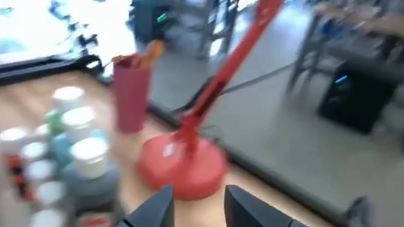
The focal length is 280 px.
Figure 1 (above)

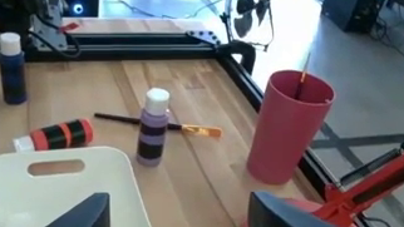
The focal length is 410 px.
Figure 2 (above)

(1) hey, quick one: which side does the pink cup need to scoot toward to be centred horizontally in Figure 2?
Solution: Left.
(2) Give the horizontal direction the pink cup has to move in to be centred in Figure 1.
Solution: Right.
